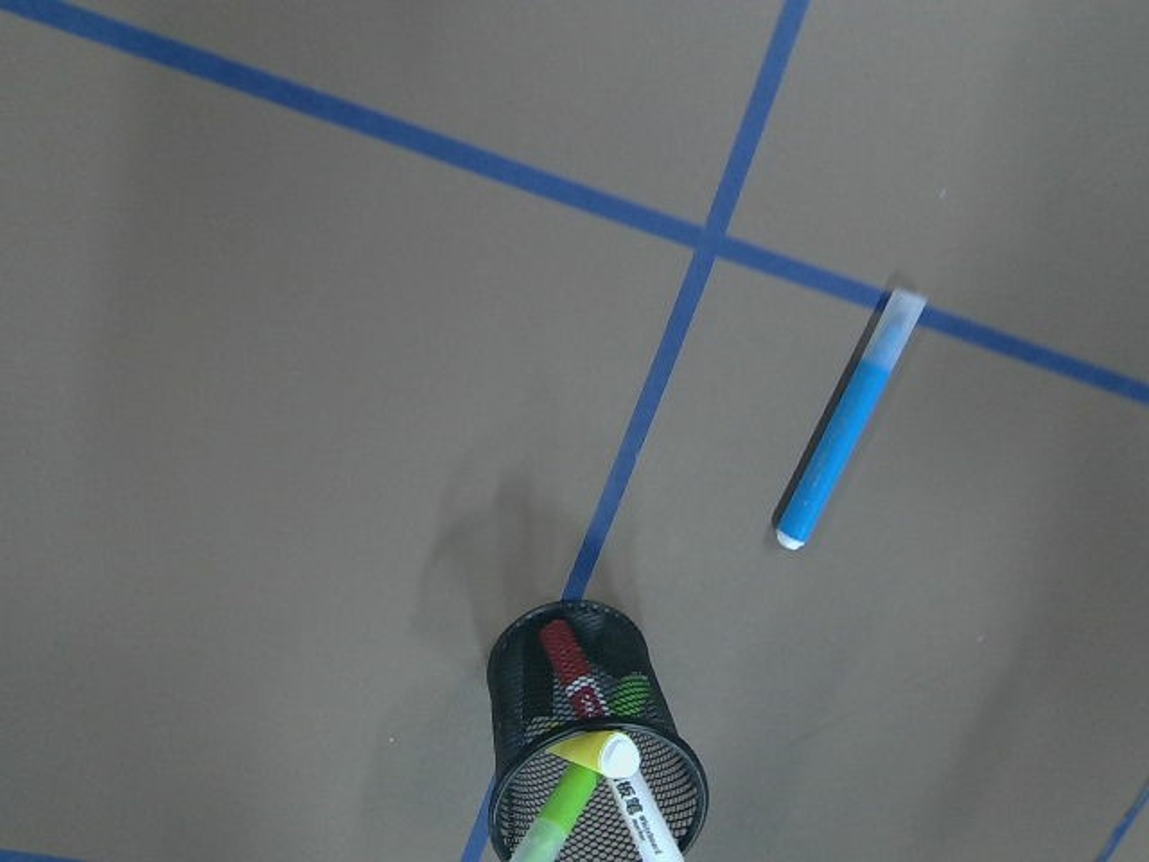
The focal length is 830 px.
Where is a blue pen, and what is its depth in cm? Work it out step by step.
Position in the image: (903, 309)
Edge pixels: (786, 546), (912, 293)
Size in pixels = √((912 − 786)² + (546 − 293)²) = 283 px
Actual size ≈ 13.1 cm
Distance = focal length × actual size / size in pixels = 830 × 13.1 / 283 = 38.4 cm
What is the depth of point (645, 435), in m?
0.39
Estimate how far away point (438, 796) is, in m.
0.44
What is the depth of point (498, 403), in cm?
37.3
